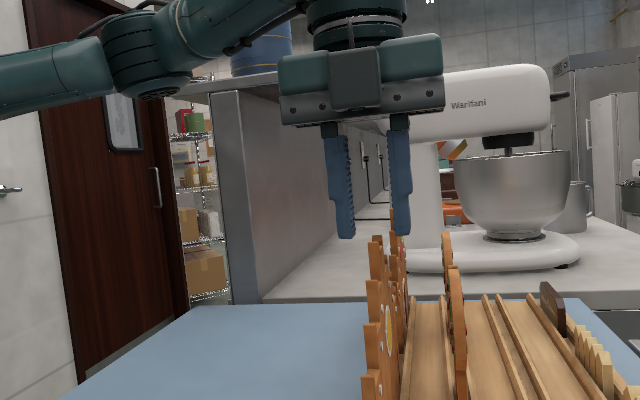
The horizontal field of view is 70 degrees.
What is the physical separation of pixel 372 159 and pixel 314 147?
4.123ft

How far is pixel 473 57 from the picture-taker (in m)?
6.34

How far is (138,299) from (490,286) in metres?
2.15

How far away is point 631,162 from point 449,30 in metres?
2.96

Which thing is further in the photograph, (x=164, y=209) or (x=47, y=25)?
(x=164, y=209)

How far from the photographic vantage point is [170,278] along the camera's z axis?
2726 mm

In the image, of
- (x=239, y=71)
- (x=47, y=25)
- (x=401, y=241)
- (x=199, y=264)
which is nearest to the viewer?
(x=401, y=241)

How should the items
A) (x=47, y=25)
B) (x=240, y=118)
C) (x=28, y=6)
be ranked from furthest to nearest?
(x=47, y=25) > (x=28, y=6) > (x=240, y=118)

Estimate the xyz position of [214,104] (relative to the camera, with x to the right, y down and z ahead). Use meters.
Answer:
(-0.170, -0.154, 0.740)

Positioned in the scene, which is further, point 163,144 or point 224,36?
point 163,144

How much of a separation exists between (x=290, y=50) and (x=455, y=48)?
612.5 cm

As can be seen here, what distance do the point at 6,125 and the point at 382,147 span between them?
6.707 feet

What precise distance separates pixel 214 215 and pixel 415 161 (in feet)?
9.35

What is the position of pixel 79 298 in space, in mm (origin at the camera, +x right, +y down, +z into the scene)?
(-1063, 435, 2030)

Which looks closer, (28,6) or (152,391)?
(152,391)

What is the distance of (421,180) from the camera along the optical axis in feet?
2.76

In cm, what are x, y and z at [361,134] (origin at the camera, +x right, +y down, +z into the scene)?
(18.8, -29.6, 207.7)

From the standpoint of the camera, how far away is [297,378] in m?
0.46

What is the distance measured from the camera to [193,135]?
11.916 feet

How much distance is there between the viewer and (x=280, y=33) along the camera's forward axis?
832 mm

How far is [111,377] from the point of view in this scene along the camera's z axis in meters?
0.51

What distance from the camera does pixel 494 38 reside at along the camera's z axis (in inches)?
246.15

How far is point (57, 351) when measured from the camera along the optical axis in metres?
1.80
